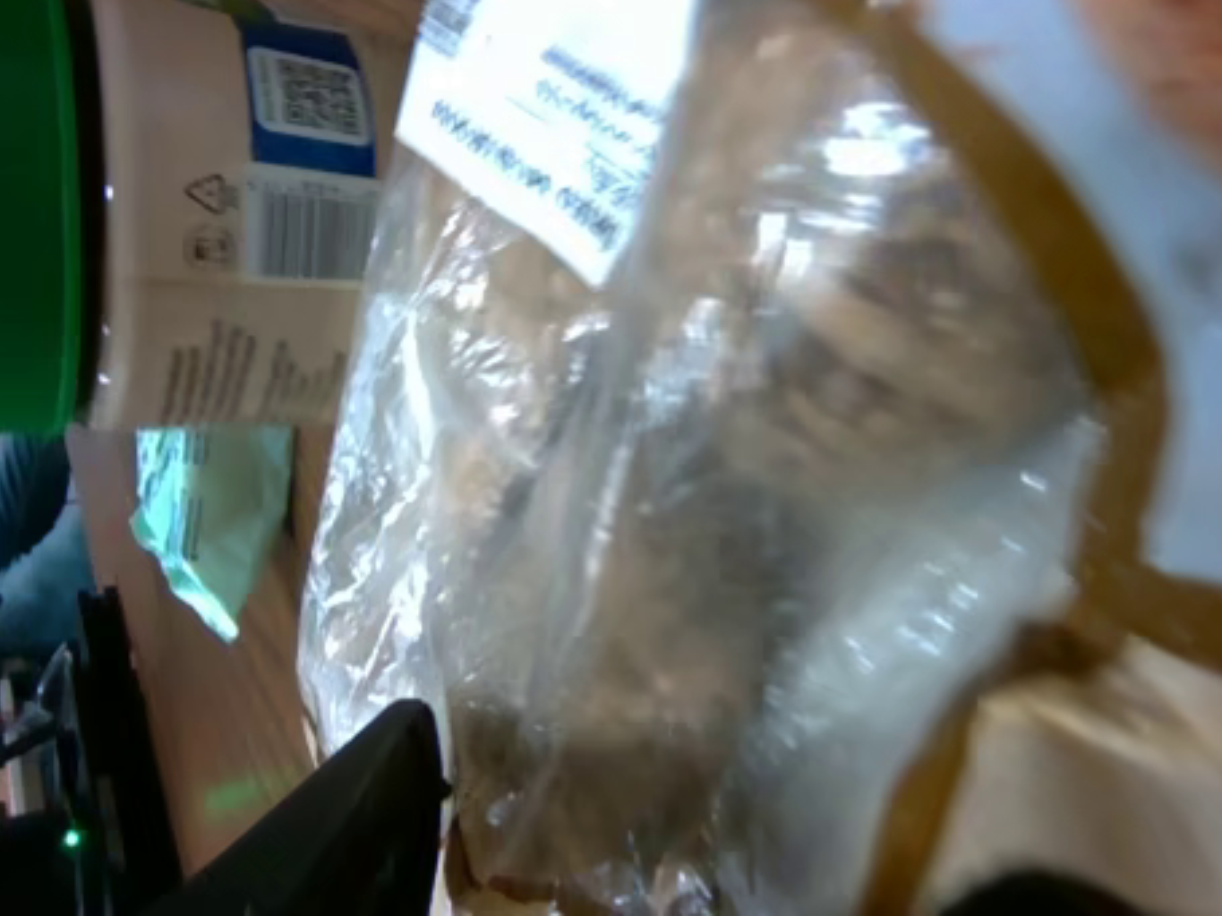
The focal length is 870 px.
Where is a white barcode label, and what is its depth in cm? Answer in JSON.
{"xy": [307, 208], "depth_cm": 11.7}
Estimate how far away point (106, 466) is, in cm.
48.6
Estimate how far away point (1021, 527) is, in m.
0.070
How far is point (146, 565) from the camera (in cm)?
40.4
